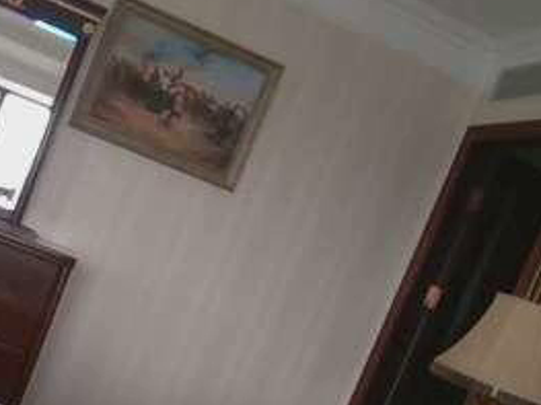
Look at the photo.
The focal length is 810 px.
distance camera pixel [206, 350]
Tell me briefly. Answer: Pixel [206, 350] lies at roughly 12.2 ft from the camera.
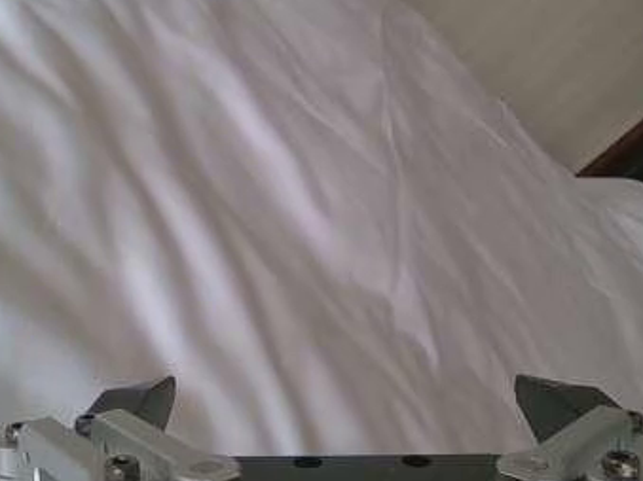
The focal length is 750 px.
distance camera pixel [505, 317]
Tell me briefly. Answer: Pixel [505, 317] lies at roughly 1.9 ft from the camera.
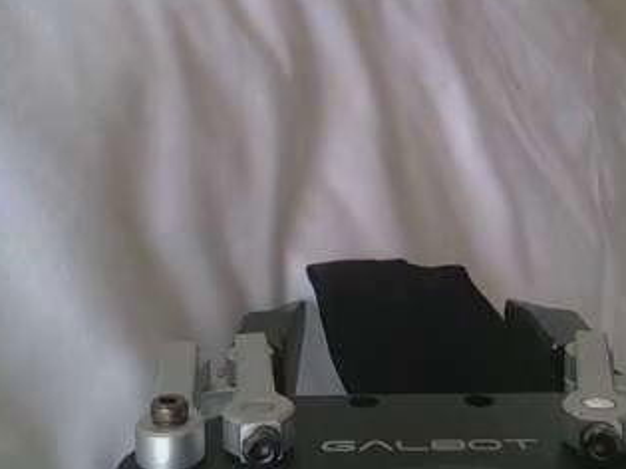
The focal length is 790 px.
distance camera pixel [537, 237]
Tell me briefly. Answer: Pixel [537, 237] lies at roughly 1.3 ft from the camera.
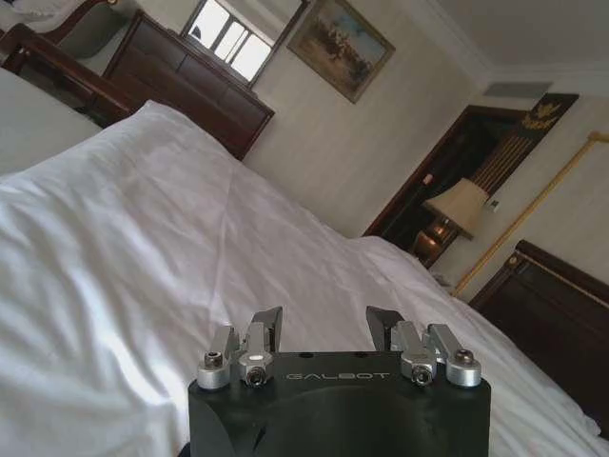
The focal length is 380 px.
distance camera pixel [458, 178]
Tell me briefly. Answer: Pixel [458, 178] lies at roughly 12.0 ft from the camera.
